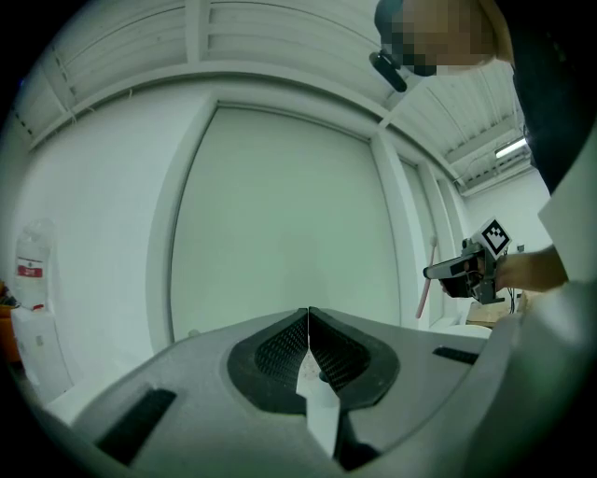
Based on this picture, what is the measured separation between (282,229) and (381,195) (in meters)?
1.01

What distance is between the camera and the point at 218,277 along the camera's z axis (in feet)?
1.99

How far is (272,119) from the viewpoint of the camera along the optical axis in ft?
3.15

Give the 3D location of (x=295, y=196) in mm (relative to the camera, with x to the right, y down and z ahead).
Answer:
(-34, -259, 846)

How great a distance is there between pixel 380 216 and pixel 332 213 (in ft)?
1.61

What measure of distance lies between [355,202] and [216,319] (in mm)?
1153

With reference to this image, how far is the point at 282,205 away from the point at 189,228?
20.26 inches

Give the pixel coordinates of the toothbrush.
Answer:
(424, 298)

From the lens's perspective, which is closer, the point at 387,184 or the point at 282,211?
the point at 282,211

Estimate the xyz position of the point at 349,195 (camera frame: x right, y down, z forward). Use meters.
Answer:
(0.369, -0.326, 1.011)

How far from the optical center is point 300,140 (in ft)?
3.25

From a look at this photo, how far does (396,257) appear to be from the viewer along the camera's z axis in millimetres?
1065

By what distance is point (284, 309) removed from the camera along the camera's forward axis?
672mm

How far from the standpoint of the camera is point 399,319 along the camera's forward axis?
94.1cm

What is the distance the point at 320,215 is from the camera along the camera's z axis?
0.88 m

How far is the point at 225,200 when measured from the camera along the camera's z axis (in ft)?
2.30

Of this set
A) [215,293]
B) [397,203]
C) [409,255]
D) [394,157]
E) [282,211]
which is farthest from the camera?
[394,157]

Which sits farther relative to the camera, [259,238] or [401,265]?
[401,265]
